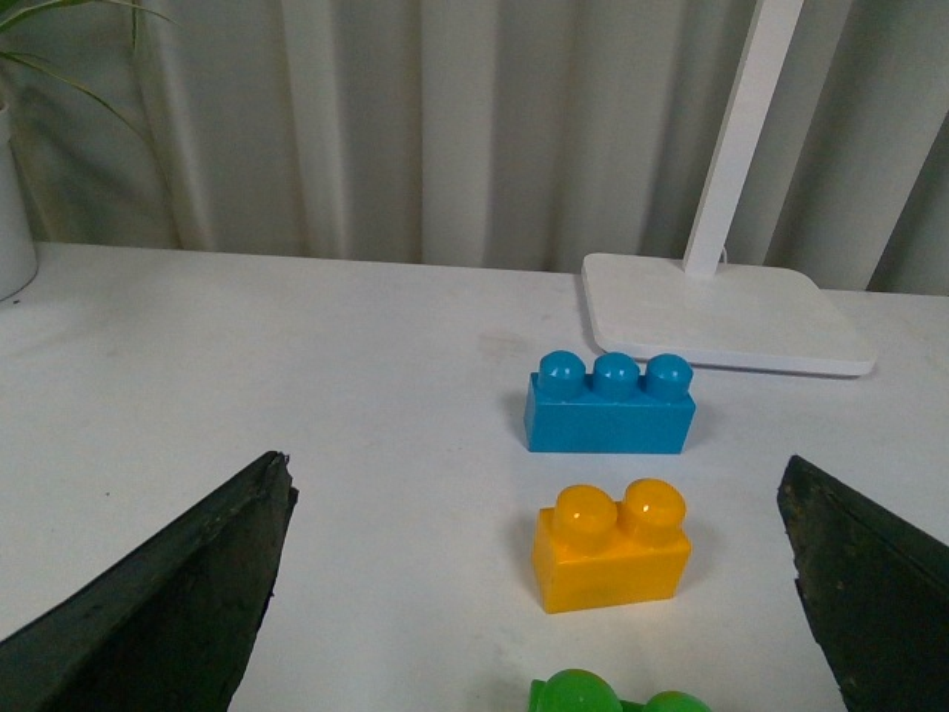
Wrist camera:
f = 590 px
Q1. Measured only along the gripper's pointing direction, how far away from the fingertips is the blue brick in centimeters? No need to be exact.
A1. 21

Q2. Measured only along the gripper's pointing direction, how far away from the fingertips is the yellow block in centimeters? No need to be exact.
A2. 10

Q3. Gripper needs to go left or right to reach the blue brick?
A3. right

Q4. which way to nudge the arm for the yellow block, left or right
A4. right

